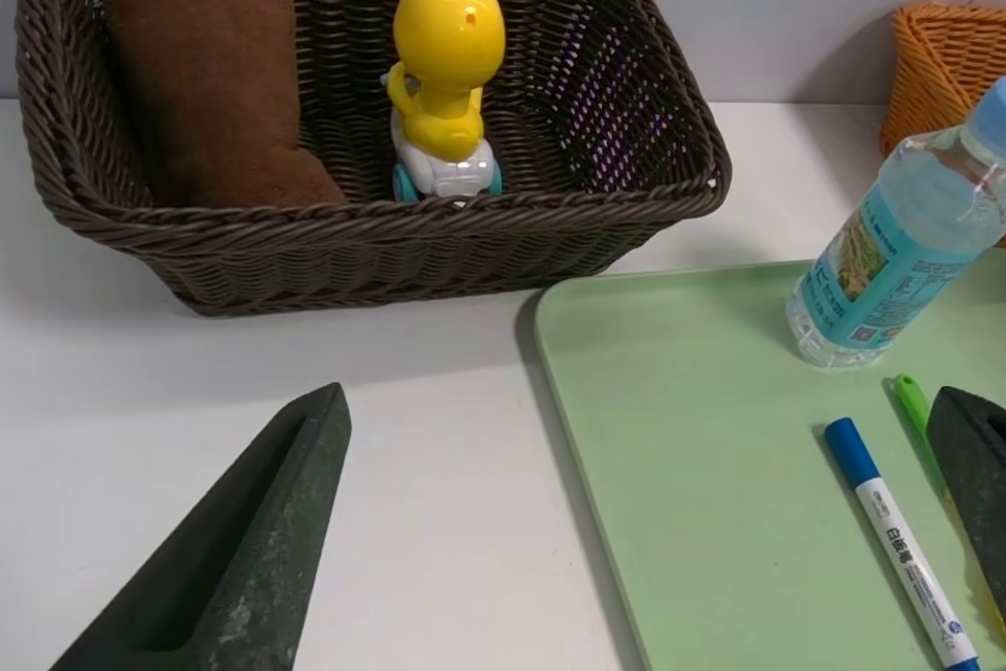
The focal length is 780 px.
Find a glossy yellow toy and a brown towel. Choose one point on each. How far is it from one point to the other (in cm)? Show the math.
Glossy yellow toy: at (451, 38), depth ≈ 35.5 cm
Brown towel: at (205, 50), depth ≈ 34.3 cm
Gap in the image plane ≈ 10.8 cm
Depth gap = 35.5 − 34.3 = 1.2 cm
Straight-line distance = √(gap in the image plane² + depth gap²) = √(10.8² + 1.2²) = 10.9 cm
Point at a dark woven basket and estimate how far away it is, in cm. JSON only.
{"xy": [602, 130], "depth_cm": 46.4}
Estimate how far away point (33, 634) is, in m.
0.303
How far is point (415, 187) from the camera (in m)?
0.416
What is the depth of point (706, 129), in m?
0.389
